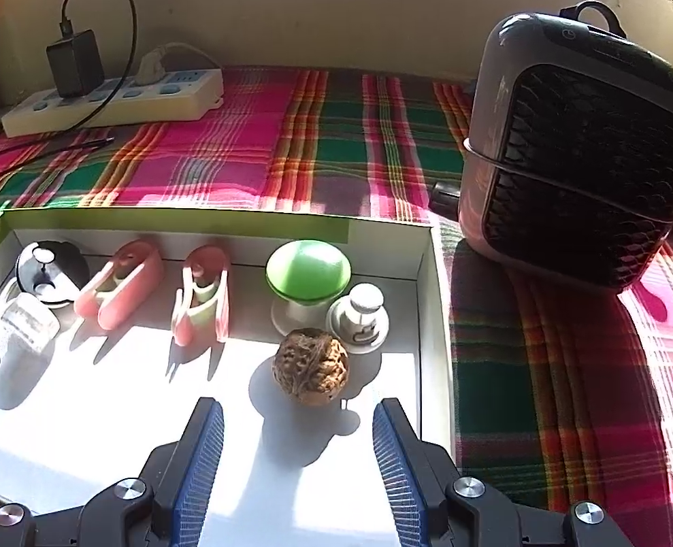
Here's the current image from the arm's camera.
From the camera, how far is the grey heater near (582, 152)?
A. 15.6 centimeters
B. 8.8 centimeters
A. 15.6 centimeters
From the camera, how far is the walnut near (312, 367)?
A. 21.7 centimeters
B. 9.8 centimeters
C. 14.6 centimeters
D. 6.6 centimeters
C. 14.6 centimeters
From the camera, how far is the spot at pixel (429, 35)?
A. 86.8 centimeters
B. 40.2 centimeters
B. 40.2 centimeters
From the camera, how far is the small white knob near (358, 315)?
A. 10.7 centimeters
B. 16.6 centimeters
B. 16.6 centimeters
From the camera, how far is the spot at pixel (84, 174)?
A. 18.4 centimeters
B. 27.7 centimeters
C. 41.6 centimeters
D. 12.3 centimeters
B. 27.7 centimeters
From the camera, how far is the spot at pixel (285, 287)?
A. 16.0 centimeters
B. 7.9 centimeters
A. 16.0 centimeters
